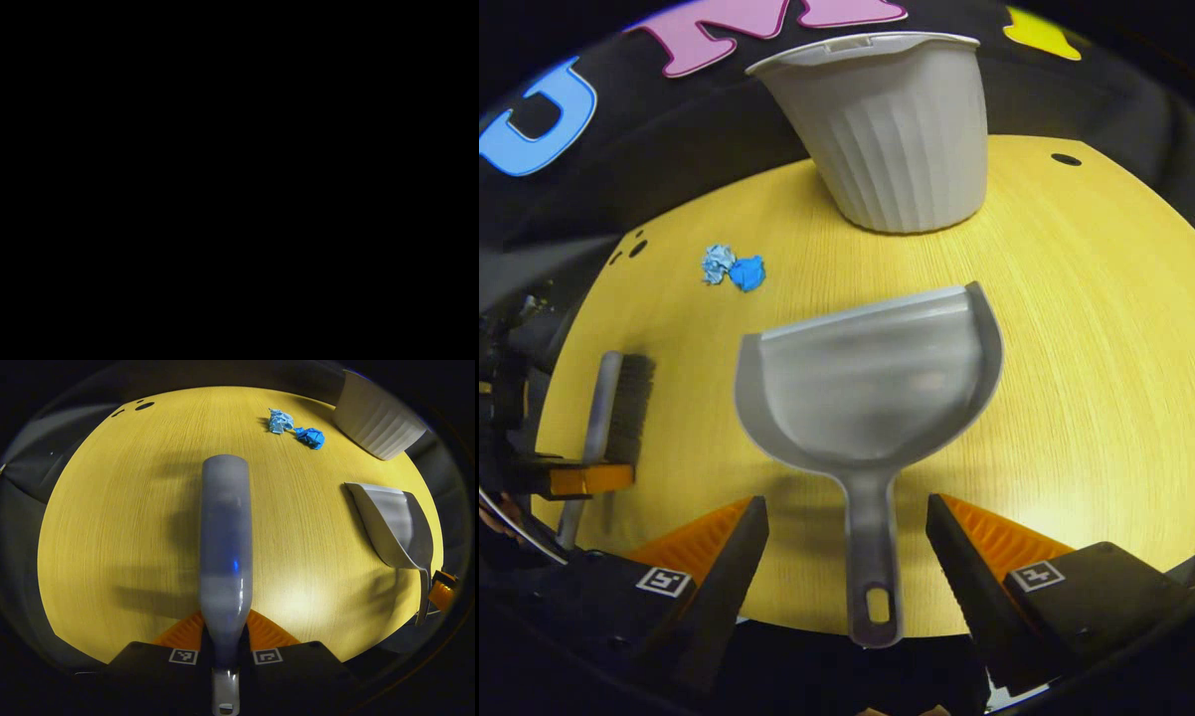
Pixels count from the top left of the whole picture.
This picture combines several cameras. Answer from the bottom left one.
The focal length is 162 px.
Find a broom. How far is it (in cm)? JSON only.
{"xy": [226, 539], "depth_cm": 10.8}
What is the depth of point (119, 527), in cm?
16.8
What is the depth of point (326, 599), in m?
0.144
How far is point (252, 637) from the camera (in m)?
0.088
